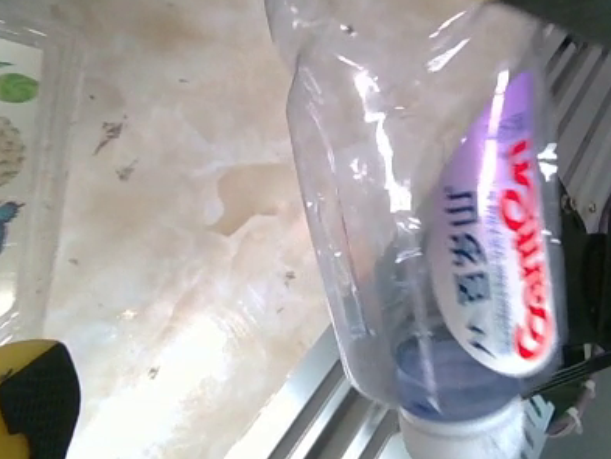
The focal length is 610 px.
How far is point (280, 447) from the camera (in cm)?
26.0
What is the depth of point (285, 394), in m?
0.266
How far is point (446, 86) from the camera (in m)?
0.120
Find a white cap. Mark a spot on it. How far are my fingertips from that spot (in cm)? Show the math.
Where the fingertips would meet: pixel (379, 376), depth ≈ 9.4 cm
White cap: pixel (471, 450), depth ≈ 13.8 cm
Ahead = object depth − fingertip depth = 13.8 − 9.4 = 4.4 cm
Right of the fingertips ≈ 2.1 cm
Down from the fingertips ≈ 3.3 cm
Total distance = √(ahead² + right² + down²) = √(4.4² + 2.1² + 3.3²) = 5.9 cm
